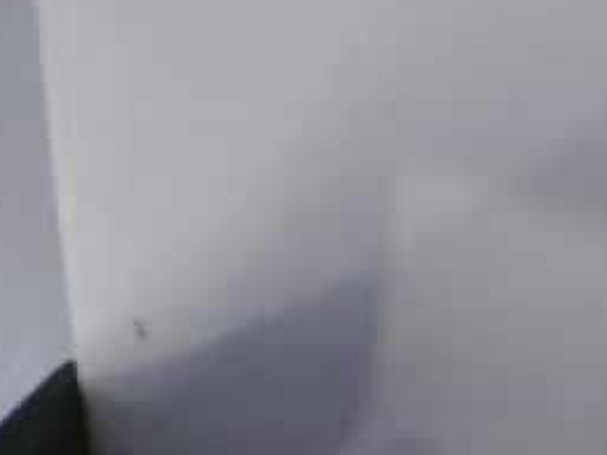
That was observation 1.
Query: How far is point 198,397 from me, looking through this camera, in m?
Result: Approximately 0.107 m
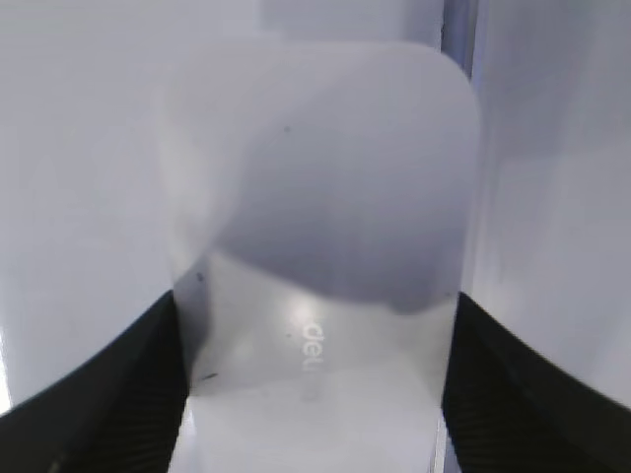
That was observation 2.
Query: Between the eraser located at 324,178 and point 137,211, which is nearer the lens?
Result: The eraser located at 324,178
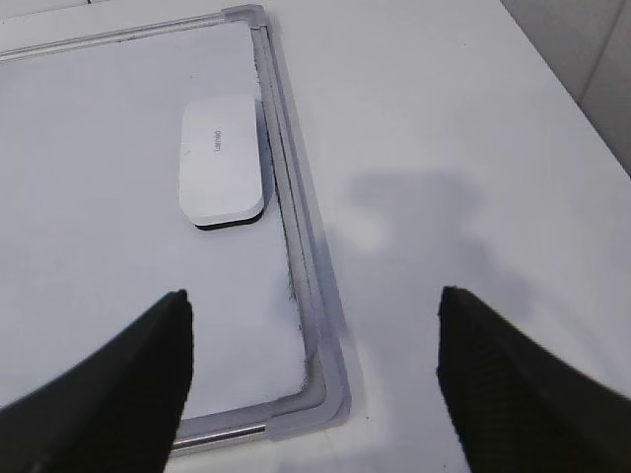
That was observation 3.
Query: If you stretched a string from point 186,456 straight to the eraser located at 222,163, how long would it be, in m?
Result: Approximately 0.204 m
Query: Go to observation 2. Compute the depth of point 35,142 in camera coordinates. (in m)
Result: Approximately 0.218 m
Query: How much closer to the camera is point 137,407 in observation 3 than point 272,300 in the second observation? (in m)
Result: 0.023 m
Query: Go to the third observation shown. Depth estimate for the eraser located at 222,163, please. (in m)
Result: Approximately 0.376 m
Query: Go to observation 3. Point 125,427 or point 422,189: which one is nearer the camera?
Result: Point 125,427
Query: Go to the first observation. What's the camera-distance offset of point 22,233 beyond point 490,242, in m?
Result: Approximately 0.055 m
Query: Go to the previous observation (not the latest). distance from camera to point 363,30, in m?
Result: Approximately 0.215 m
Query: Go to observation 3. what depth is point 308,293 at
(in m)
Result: Approximately 0.324 m
